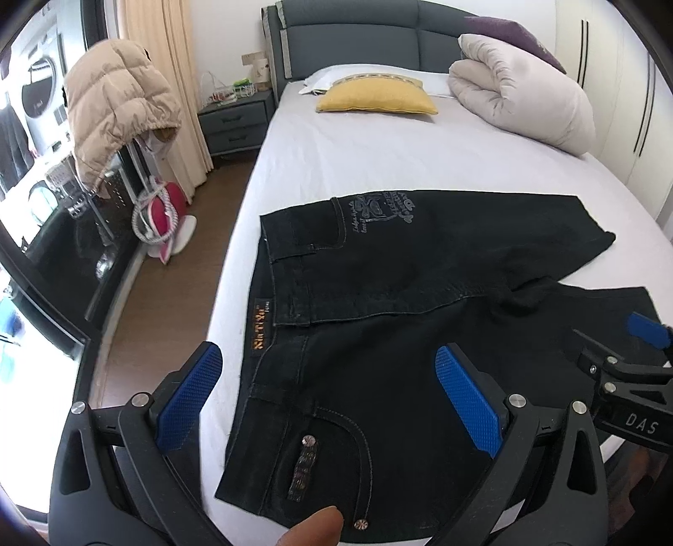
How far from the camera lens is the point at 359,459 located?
189 millimetres

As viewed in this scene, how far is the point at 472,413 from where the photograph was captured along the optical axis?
2.97 inches

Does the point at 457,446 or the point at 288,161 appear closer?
the point at 457,446

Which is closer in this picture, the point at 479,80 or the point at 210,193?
the point at 479,80

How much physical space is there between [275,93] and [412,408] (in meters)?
2.03

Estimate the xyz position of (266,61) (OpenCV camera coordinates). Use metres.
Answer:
(-0.484, -1.607, 1.384)

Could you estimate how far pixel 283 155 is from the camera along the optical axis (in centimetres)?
61.2

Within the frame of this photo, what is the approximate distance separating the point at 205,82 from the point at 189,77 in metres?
0.27

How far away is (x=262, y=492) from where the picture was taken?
0.530 ft

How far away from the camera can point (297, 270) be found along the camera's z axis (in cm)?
32.0

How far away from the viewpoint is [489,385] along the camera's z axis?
76 mm

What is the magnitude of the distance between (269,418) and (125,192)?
1.49m

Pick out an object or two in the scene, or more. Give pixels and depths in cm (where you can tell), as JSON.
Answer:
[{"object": "nightstand", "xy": [236, 122], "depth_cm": 146.6}, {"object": "beige puffer jacket", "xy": [113, 100]}, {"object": "pink fan", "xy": [164, 219], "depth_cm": 95.8}, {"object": "yellow cushion", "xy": [376, 97], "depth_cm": 78.5}, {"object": "purple pillow", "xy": [512, 33]}, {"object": "rolled white duvet", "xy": [522, 97]}]

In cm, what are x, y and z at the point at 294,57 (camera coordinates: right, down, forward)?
(-26.5, -154.0, 131.1)

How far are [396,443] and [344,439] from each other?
4.8 centimetres

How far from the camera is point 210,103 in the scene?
148.8 centimetres

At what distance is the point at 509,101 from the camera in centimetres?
67.6

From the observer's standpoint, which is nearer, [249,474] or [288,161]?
[249,474]
